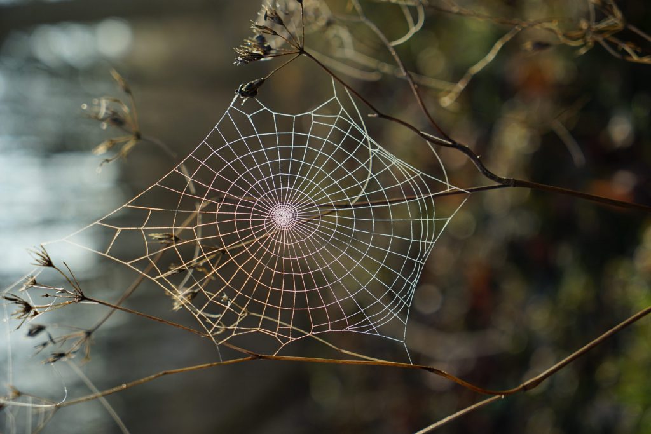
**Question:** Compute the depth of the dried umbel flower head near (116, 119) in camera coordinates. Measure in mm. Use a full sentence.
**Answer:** The camera's distance to the dried umbel flower head near (116, 119) comes out to 333mm.

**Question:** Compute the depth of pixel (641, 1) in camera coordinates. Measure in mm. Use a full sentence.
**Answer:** The camera's distance to pixel (641, 1) comes out to 469mm.

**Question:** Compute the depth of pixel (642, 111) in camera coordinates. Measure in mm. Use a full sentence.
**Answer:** The camera's distance to pixel (642, 111) comes out to 499mm.

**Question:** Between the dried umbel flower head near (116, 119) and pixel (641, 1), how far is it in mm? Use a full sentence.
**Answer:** The distance from pixel (641, 1) to the dried umbel flower head near (116, 119) is 350mm.

